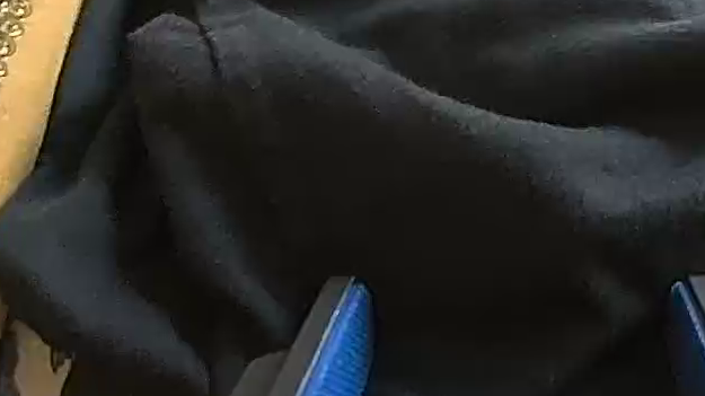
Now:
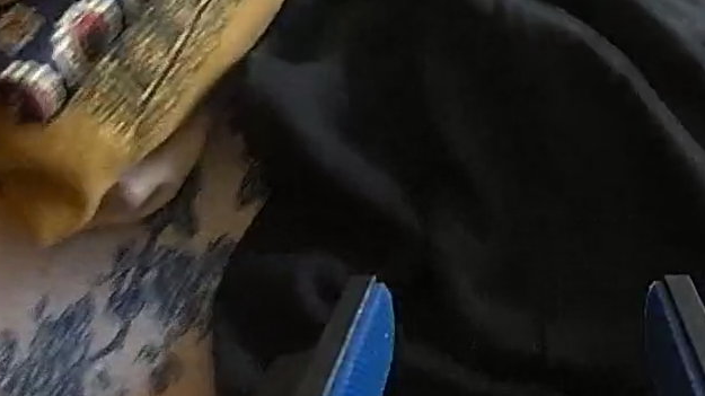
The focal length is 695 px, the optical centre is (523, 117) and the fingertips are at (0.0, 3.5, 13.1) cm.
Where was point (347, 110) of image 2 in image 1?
[117, 233]
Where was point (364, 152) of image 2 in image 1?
[144, 281]
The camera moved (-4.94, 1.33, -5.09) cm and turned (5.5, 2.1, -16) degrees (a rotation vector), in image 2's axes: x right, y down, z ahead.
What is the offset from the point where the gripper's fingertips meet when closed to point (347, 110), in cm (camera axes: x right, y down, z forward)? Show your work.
In image 1: (117, 233)
Lens distortion: too large to triangulate
Estimated depth ~ 16.3 cm
Right of the camera = (x - centre x) * depth / focal length = (347 - 523) * 16.3 / 695 = -4.1 cm
Down from the camera = (y - centre y) * depth / focal length = (110 - 117) * 16.3 / 695 = -0.2 cm
Offset = (right, down, depth) - fingertips = (-4.1, -0.2, 16.3) - (0.0, 3.5, 13.1) = (-4.1, -3.7, 3.2) cm
Between the fingers? no
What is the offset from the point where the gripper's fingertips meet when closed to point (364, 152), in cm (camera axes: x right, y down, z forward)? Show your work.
In image 1: (144, 281)
Lens distortion: too large to triangulate
Estimated depth ~ 15.6 cm
Right of the camera = (x - centre x) * depth / focal length = (364 - 523) * 15.6 / 695 = -3.6 cm
Down from the camera = (y - centre y) * depth / focal length = (152 - 117) * 15.6 / 695 = 0.8 cm
Offset = (right, down, depth) - fingertips = (-3.6, 0.8, 15.6) - (0.0, 3.5, 13.1) = (-3.6, -2.7, 2.5) cm
Between the fingers? no
